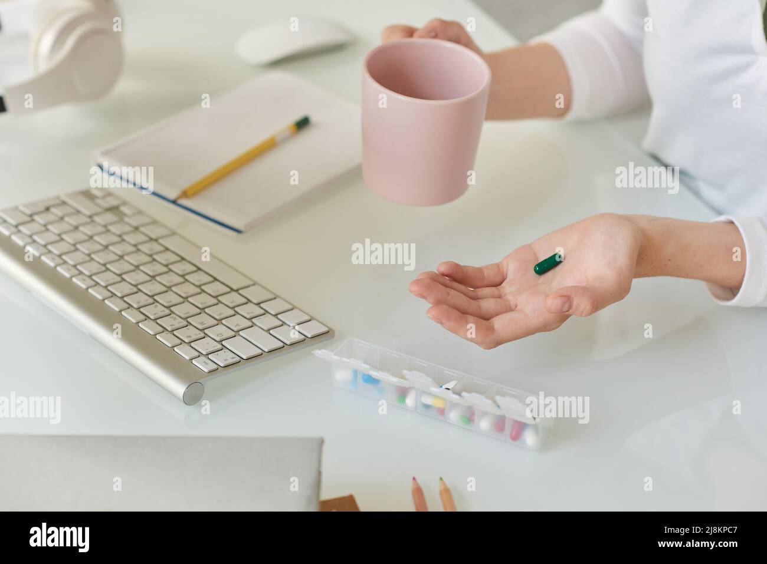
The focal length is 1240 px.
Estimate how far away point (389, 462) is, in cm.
75.6
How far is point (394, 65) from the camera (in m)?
0.864
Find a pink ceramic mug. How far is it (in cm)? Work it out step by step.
Pixel: (422, 119)
Endpoints: (411, 204), (431, 40)
Size in the image = √((431 - 411)² + (204 - 40)²) = 165 px
True size ≈ 11.2 cm
Depth = focal length × true size / size in the image = 1240 × 11.2 / 165 = 84.2 cm
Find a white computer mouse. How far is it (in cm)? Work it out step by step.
Pixel: (290, 39)
Endpoints: (236, 48), (348, 31)
Size in the image = √((348 - 236)² + (48 - 31)²) = 113 px
True size ≈ 10.1 cm
Depth = focal length × true size / size in the image = 1240 × 10.1 / 113 = 110.8 cm
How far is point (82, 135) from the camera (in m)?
0.997
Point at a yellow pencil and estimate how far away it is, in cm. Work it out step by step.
Pixel: (244, 158)
Endpoints: (173, 200), (308, 119)
Size in the image = √((308 - 173)² + (200 - 119)²) = 157 px
True size ≈ 12.1 cm
Depth = focal length × true size / size in the image = 1240 × 12.1 / 157 = 95.6 cm
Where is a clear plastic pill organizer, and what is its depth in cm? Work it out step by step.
Pixel: (436, 392)
Endpoints: (314, 350), (549, 431)
Size in the image = √((549 - 314)² + (431 - 350)²) = 249 px
True size ≈ 15.5 cm
Depth = focal length × true size / size in the image = 1240 × 15.5 / 249 = 77.2 cm
